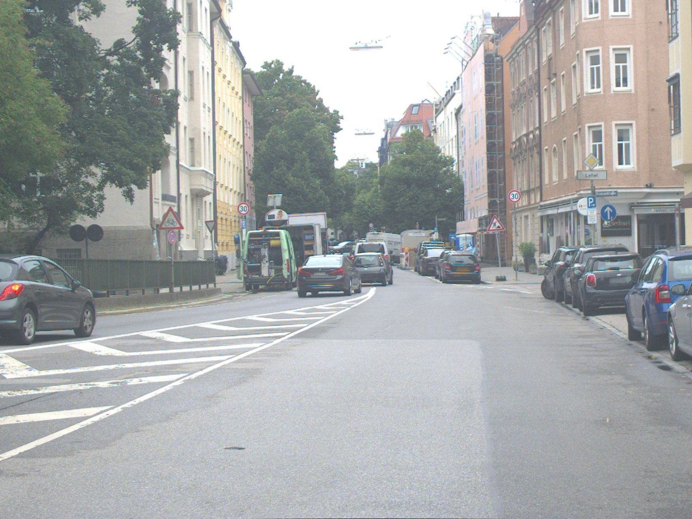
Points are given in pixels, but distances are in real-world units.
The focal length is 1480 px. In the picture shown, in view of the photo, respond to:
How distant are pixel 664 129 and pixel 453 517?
5942 centimetres

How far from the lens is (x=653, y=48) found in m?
65.5

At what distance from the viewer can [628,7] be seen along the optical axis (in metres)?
65.6

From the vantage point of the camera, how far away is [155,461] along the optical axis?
1057cm

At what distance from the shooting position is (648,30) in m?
65.4

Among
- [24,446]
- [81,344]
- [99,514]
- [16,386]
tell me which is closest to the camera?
[99,514]

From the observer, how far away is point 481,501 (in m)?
9.08

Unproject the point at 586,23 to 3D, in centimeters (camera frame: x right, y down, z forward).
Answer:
(1170, -1138, 7181)

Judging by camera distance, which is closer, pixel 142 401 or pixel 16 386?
pixel 142 401

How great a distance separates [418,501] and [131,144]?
38.1m

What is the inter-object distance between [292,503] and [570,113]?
72.4 metres

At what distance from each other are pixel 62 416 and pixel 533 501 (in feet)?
19.0

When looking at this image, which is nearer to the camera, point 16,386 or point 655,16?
point 16,386

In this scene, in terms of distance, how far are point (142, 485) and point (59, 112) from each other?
1144 inches

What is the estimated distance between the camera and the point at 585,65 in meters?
72.7

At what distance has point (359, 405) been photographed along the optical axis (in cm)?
1457

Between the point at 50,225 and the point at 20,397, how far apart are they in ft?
127

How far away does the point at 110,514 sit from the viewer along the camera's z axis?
8513 mm

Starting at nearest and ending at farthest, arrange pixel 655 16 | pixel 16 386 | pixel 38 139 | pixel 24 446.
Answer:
1. pixel 24 446
2. pixel 16 386
3. pixel 38 139
4. pixel 655 16

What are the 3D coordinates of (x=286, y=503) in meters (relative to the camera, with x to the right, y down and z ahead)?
(-0.35, 1.46, 8.95)

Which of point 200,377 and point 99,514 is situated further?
point 200,377

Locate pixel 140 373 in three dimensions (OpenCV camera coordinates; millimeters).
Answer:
(-2528, 1393, 18283)

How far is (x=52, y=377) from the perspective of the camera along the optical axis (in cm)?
1778
